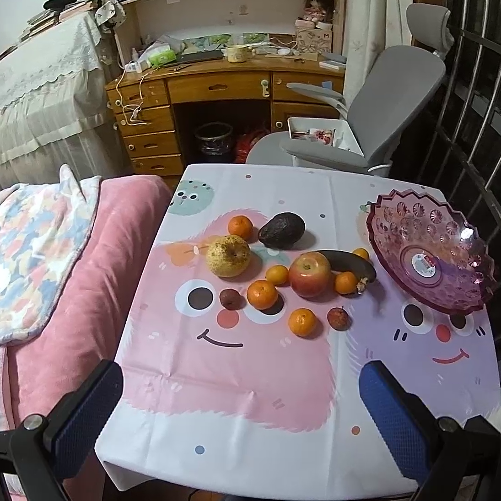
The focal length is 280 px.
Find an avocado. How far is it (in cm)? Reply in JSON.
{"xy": [283, 229], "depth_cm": 45.5}
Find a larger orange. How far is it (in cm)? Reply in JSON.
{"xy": [261, 293], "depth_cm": 41.0}
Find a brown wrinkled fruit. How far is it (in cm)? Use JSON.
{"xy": [230, 298], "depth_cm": 42.3}
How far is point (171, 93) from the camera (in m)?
1.097
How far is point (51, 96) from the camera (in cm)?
101.4
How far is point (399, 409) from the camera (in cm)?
7.7
